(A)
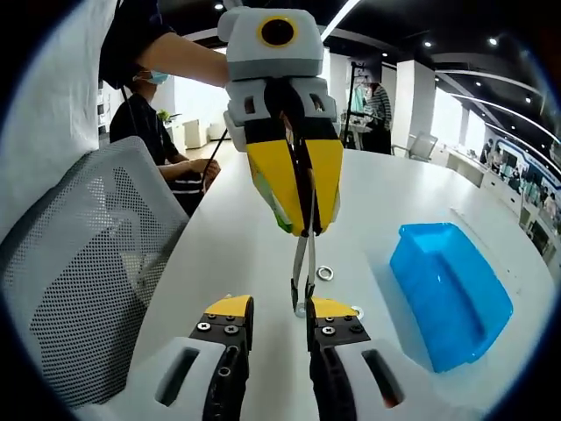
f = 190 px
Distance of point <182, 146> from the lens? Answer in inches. about 120.9 in
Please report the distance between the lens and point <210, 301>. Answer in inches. about 6.0 in
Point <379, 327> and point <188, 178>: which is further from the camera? point <188, 178>
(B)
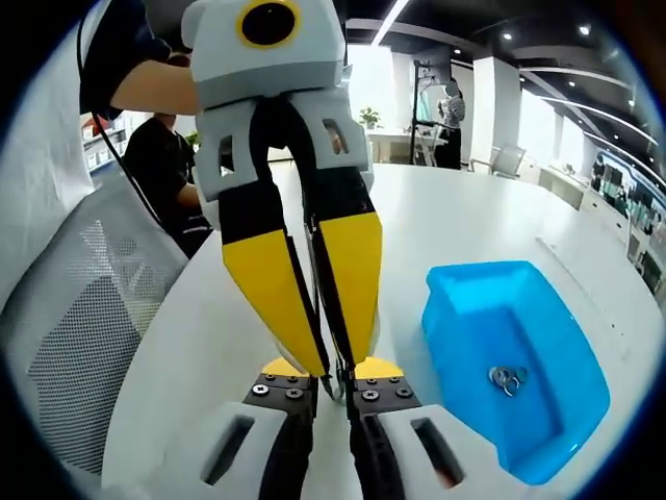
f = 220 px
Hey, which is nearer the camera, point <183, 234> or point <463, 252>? point <463, 252>
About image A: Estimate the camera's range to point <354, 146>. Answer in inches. about 83.6 in
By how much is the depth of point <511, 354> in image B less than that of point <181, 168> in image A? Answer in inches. 22.9 in
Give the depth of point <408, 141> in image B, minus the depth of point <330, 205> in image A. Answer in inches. 69.5 in
